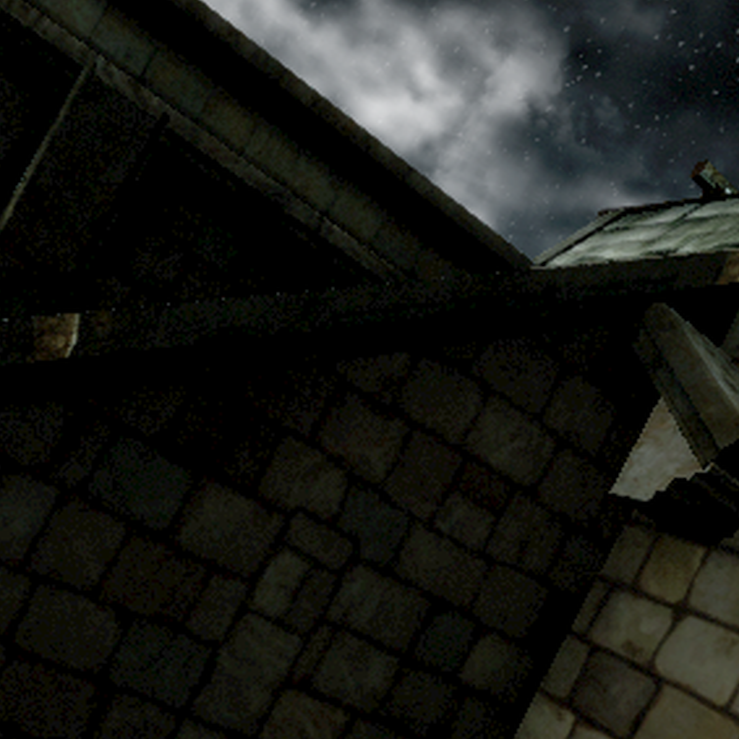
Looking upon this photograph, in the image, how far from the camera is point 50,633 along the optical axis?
3458mm

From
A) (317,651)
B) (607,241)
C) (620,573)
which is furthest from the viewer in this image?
(607,241)

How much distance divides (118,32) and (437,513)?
3.91 metres

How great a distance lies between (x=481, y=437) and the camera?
446 centimetres

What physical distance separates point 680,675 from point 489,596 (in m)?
0.96

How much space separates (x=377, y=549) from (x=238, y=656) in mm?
878

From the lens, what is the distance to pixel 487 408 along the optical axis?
4.46 meters

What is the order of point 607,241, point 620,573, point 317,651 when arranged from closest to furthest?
point 317,651
point 620,573
point 607,241

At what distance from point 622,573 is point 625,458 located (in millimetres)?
639

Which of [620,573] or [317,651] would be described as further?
[620,573]

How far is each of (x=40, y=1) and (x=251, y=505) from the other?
12.5 ft

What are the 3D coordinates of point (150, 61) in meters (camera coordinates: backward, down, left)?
(-5.85, -2.10, 1.54)

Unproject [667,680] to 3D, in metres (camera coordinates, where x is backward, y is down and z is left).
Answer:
(-4.20, 1.54, -1.43)

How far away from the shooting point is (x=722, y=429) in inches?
158

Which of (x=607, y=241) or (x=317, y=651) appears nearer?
(x=317, y=651)

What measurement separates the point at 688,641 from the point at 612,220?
14.0m

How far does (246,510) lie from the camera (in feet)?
12.7

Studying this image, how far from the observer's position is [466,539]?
14.6ft

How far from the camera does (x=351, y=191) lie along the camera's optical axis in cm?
662

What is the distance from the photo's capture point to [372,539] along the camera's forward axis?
13.8ft

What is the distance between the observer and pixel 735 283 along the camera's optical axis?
492 cm

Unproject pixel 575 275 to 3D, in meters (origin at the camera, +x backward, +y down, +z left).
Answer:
(-4.41, -0.44, -0.99)
